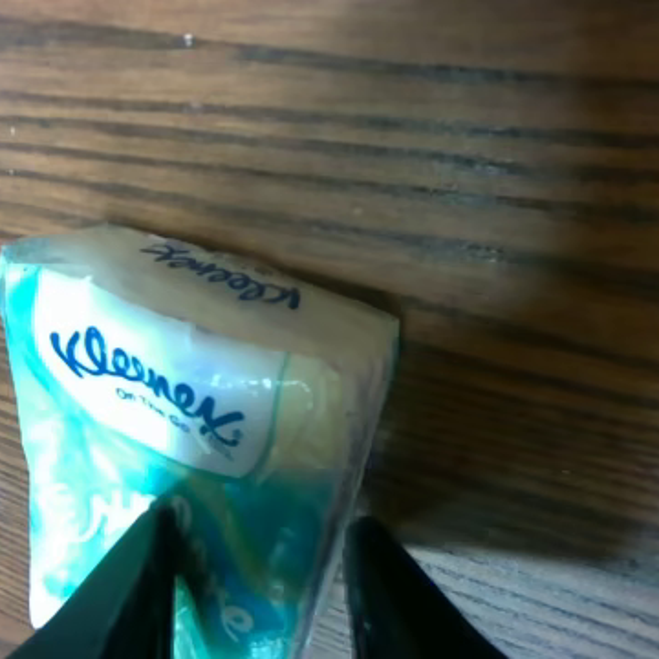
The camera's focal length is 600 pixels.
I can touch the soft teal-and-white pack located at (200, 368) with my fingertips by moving 0.010 m left, 0.035 m up and 0.006 m back.
